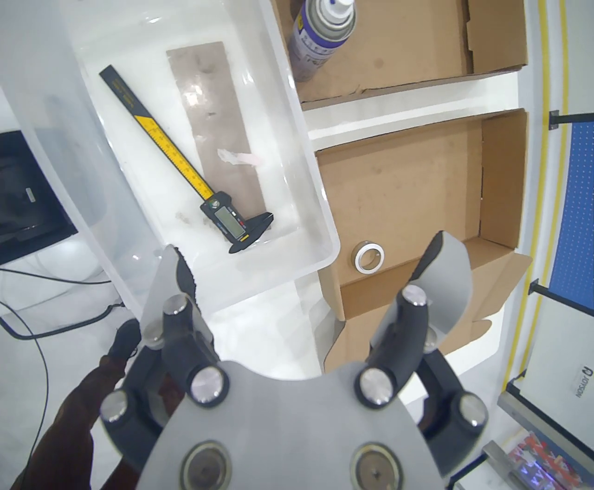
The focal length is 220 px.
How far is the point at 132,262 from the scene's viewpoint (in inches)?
8.18

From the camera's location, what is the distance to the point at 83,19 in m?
0.186

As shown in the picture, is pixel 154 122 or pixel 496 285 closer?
pixel 154 122

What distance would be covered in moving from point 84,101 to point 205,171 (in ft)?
0.447

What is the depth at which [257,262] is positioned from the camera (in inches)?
10.89

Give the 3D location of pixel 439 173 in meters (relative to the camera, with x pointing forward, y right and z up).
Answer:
(0.338, 0.221, 0.097)

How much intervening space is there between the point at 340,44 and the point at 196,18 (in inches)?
6.20

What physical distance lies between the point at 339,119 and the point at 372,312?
25.8 cm

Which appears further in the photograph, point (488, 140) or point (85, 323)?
point (85, 323)

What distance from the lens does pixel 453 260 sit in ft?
0.289

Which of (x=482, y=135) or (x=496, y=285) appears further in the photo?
(x=496, y=285)

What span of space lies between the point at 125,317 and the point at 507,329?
293.9cm

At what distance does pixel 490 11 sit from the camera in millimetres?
245

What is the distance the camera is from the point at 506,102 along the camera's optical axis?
331 mm

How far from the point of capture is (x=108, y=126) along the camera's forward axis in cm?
22.1

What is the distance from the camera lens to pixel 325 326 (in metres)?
0.370

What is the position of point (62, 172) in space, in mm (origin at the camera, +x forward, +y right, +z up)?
(153, -176, 48)

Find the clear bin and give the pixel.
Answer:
[303, 138]

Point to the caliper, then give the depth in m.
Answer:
(185, 170), 0.244 m
